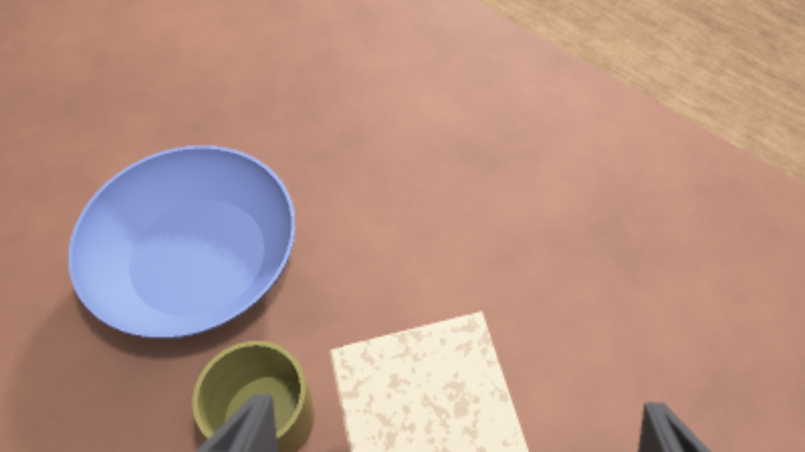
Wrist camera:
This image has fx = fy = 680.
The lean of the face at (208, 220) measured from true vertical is 90 deg.
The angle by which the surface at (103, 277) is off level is 45 deg.
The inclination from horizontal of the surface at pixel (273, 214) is 45 deg.
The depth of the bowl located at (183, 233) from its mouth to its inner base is 2.2 cm.
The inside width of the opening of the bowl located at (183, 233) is 10.4 cm.
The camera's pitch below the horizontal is 59 deg.
